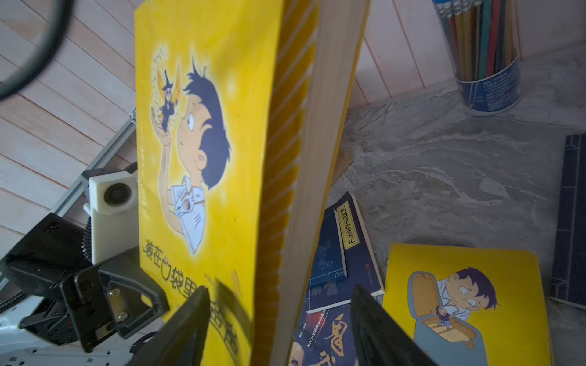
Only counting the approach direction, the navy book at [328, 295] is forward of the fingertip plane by 16 centimetres.
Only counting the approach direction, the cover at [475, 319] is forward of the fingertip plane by 7 centimetres.
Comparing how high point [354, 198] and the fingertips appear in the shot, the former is higher.
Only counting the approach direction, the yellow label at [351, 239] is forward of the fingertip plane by 22 centimetres.
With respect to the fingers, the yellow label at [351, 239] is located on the right.
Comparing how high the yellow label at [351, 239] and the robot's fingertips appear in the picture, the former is higher.
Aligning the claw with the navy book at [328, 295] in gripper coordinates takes 8 centimetres right and 22 centimetres down.
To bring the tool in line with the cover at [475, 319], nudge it right.
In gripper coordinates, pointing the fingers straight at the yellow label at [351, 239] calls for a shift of 12 centimetres right and 16 centimetres down.
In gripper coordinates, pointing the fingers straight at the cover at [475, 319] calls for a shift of 20 centimetres right and 13 centimetres down.
